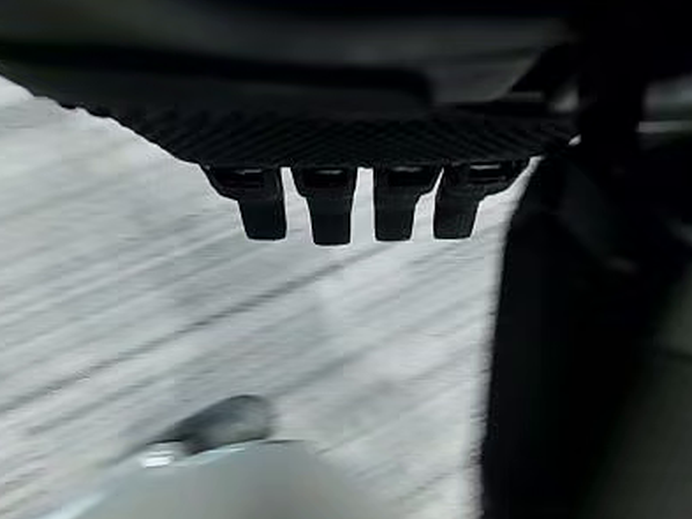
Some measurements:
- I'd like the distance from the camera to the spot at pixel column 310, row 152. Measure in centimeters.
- Its depth is about 9 cm.
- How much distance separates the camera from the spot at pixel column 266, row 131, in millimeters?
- 83 mm or so.
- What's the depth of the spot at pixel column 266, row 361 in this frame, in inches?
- About 24 in from the camera.
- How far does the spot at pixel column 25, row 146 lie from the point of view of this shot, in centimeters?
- Roughly 58 cm from the viewpoint.
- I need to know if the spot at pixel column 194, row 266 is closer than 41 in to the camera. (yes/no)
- Yes.
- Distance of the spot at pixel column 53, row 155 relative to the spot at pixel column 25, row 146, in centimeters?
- 3 cm
